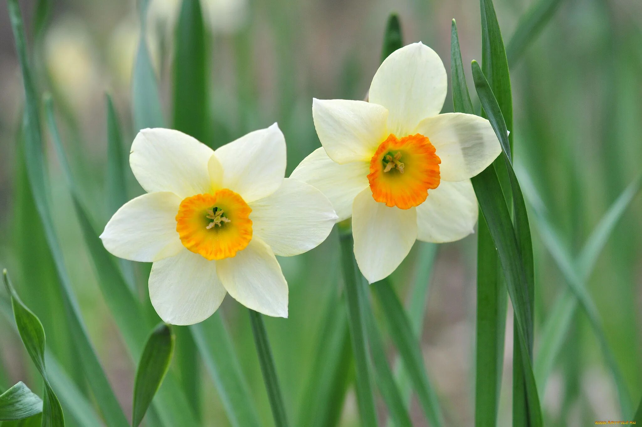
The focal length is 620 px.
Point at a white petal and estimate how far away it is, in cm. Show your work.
Position in the image: (381, 236)
Endpoints: (369, 188), (382, 278)
Apparent size = √((382 - 369)² + (278 - 188)²) = 91 px
True size ≈ 2.8 cm
Distance from the camera = focal length · true size / apparent size = 620 · 2.8 / 91 = 19.1 cm
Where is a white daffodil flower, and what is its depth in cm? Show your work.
Position in the image: (398, 162)
Endpoints: (383, 278), (414, 44)
Apparent size = √((414 - 383)² + (278 - 44)²) = 236 px
True size ≈ 7.2 cm
Distance from the camera = focal length · true size / apparent size = 620 · 7.2 / 236 = 18.9 cm
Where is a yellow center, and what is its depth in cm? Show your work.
Position in the image: (214, 224)
Endpoints: (176, 222), (251, 225)
Apparent size = √((251 - 176)² + (225 - 222)²) = 75 px
True size ≈ 2.3 cm
Distance from the camera = focal length · true size / apparent size = 620 · 2.3 / 75 = 19.0 cm
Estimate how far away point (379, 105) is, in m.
0.19
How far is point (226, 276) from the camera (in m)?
0.19
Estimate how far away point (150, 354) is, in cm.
18.1
